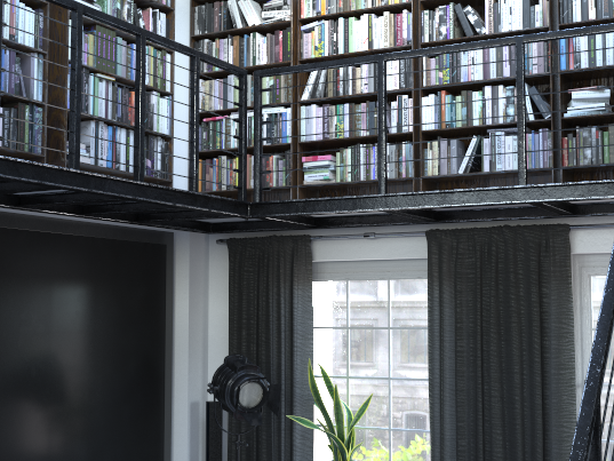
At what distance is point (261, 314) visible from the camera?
7183 millimetres

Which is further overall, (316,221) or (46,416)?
(316,221)

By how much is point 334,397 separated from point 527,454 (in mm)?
1285

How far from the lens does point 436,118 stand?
254 inches

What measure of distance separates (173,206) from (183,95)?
1.89 m

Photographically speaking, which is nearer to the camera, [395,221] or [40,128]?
[40,128]

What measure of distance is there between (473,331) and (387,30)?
2.04 m

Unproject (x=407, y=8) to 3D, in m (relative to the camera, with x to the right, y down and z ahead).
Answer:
(0.67, -1.47, 6.71)

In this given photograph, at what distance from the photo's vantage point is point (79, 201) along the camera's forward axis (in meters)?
5.53

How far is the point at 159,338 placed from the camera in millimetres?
7155

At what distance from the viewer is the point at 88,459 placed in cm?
646

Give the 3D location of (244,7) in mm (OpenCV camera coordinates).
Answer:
(-448, -1590, 7223)

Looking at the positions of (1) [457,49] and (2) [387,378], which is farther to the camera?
(2) [387,378]

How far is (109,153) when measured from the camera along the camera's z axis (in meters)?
6.16

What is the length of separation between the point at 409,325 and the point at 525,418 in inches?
41.5

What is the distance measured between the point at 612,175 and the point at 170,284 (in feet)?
10.3

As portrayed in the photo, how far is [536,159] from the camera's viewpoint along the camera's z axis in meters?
6.13

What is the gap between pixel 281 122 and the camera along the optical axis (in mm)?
6990

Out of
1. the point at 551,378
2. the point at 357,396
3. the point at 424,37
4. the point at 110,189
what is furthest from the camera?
the point at 357,396

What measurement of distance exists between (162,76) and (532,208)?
2.53m

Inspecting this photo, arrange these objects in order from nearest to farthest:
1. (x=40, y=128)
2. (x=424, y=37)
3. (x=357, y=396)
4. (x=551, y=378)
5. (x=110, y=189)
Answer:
(x=110, y=189) < (x=40, y=128) < (x=551, y=378) < (x=424, y=37) < (x=357, y=396)

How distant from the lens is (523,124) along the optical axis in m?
5.50

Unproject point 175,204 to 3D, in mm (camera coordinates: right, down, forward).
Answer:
(-722, -145, 5577)
